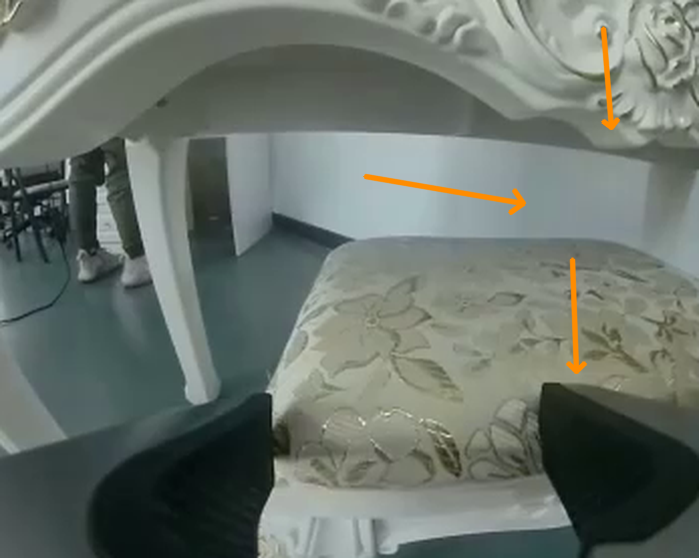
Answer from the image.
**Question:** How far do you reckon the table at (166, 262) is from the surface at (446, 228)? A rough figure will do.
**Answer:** ~877 mm

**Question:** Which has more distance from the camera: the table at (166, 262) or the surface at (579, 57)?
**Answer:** The table at (166, 262)

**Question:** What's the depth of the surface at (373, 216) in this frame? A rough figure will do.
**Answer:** ~1310 mm

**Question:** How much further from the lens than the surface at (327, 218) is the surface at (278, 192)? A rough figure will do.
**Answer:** ~323 mm

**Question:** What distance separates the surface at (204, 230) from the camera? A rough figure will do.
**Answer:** ~2026 mm

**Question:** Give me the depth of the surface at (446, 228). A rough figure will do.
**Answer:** ~1046 mm

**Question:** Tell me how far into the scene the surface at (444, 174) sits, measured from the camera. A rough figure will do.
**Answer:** ~1000 mm

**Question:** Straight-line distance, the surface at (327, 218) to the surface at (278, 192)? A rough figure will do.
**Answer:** ~519 mm

